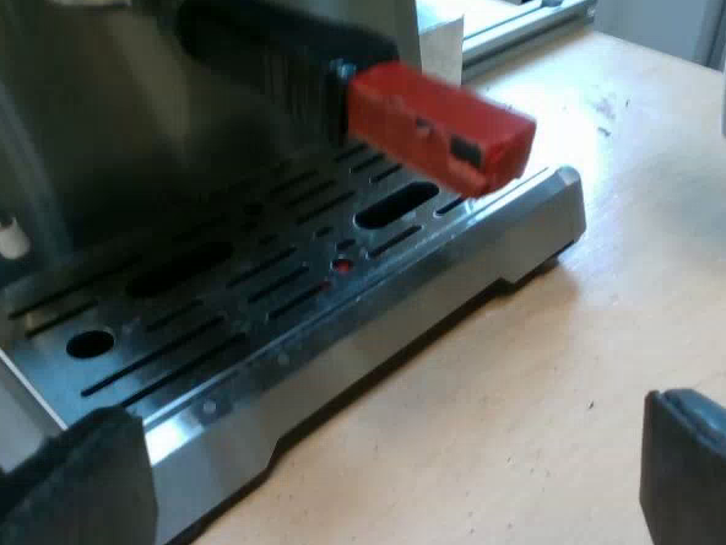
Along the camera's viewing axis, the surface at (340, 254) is 36.3 centimetres out.
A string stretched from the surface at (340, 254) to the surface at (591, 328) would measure 14.3 centimetres.
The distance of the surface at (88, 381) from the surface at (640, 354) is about 26.4 centimetres.
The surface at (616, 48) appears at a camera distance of 68.8 centimetres.
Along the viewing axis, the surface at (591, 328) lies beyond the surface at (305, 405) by 7.6 centimetres.
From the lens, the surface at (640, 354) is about 38.0 centimetres away.
